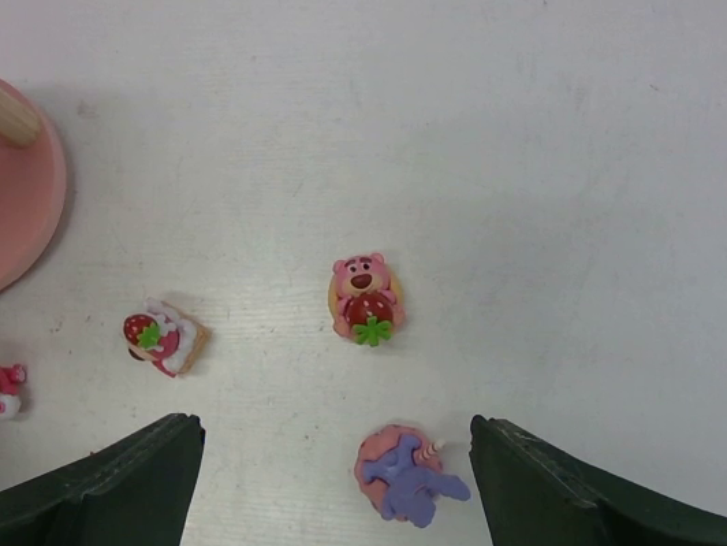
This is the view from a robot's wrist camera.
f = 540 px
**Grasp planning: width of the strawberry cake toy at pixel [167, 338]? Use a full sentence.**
The span of the strawberry cake toy at pixel [167, 338] from edge to edge is 4.2 cm.

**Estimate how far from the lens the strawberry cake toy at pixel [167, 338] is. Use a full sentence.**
Along the camera's viewing axis, the strawberry cake toy at pixel [167, 338] is 35.8 cm out.

